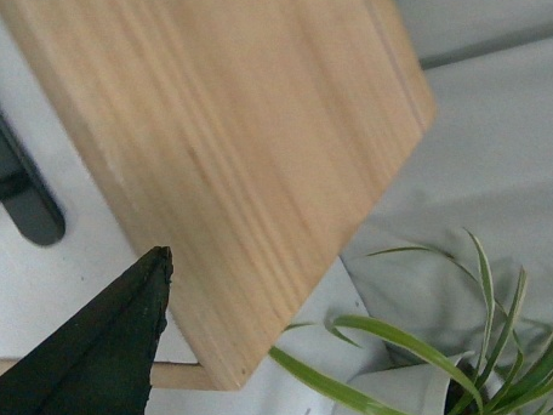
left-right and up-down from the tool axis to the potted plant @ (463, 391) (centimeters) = right by 12.8, down by 33.5
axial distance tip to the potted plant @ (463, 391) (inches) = 7.2
